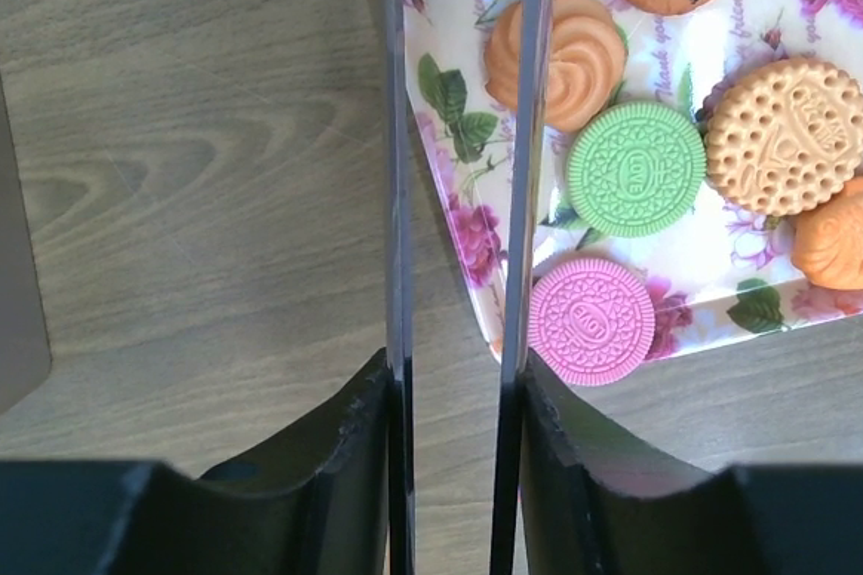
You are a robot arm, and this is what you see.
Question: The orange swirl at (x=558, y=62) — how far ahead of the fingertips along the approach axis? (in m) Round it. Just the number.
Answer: 0.08

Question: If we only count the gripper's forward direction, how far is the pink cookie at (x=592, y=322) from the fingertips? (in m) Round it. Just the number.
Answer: 0.04

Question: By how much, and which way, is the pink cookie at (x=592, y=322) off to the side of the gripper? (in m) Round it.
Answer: 0.05 to the right

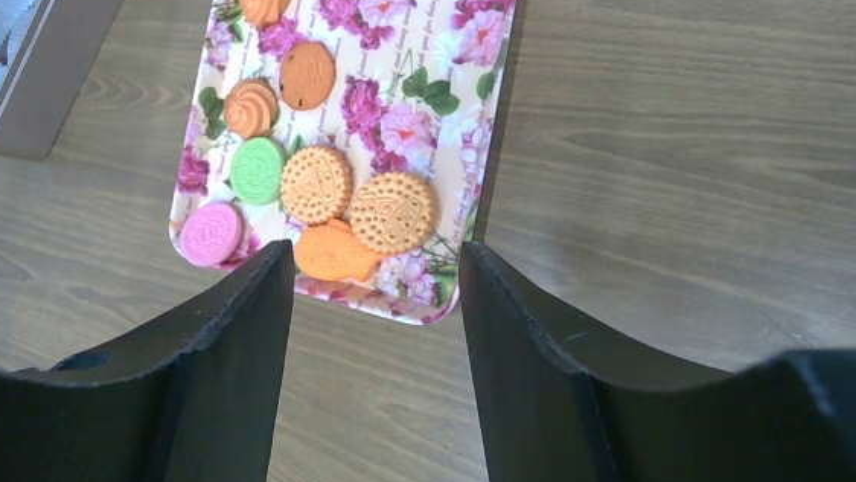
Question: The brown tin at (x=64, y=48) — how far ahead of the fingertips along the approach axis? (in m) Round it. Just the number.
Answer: 0.31

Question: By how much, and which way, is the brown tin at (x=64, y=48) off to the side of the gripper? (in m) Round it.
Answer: 0.25 to the left

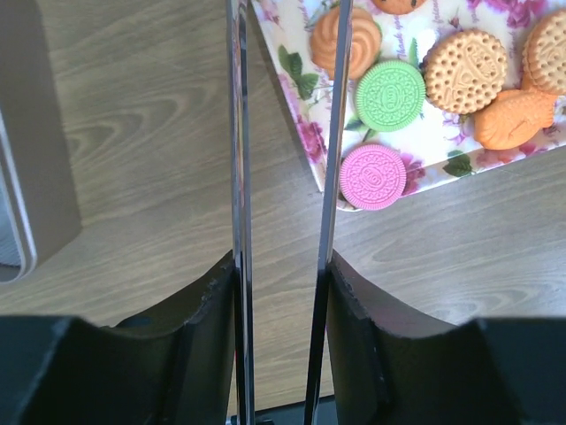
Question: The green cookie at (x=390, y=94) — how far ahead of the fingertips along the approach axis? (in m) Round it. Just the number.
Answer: 0.12

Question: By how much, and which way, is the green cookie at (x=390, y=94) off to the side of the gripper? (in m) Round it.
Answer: 0.07 to the right

